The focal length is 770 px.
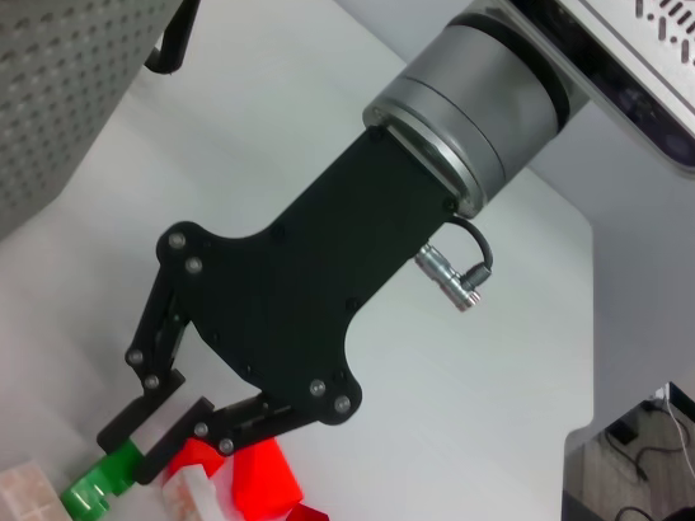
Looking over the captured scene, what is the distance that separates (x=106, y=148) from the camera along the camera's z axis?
410mm

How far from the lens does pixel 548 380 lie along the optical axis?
0.546 meters

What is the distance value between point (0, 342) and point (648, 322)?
0.802 m

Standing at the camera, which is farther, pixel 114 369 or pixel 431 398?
pixel 431 398

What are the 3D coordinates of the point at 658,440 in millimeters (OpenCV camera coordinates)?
(897, 520, 2300)

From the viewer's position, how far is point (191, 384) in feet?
1.079

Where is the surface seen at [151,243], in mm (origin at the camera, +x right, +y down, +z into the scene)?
(-96, -8, 378)

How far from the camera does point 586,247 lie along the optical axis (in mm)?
817

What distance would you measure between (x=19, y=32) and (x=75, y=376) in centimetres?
14.4

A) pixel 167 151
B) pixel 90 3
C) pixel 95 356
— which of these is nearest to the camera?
pixel 90 3

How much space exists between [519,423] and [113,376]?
26.8cm

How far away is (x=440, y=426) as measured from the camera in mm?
425

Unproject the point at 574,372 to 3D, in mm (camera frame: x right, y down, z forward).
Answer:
(168, 83, 584)

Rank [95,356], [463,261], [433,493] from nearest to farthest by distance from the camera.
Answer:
[95,356] → [433,493] → [463,261]

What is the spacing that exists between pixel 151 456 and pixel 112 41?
0.141 metres

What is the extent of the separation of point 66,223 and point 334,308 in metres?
0.173

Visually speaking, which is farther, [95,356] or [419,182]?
[95,356]

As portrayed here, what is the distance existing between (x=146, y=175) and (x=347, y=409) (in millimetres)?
226

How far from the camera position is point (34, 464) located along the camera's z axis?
24.5 cm

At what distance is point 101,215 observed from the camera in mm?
369

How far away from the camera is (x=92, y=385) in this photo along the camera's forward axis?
0.297 metres

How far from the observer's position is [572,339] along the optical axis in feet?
2.046
